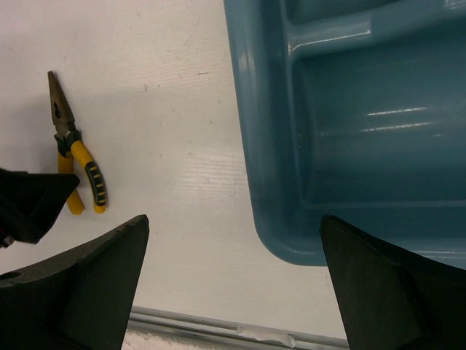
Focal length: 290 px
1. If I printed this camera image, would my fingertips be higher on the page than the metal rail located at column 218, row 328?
Yes.
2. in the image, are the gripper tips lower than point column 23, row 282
No.
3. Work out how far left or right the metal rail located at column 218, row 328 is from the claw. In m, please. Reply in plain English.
The off-center distance of the metal rail located at column 218, row 328 from the gripper centerline is 0.019 m to the left.
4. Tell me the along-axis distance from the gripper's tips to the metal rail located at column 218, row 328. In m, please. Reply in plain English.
The approach depth from the fingertips to the metal rail located at column 218, row 328 is about 0.011 m.
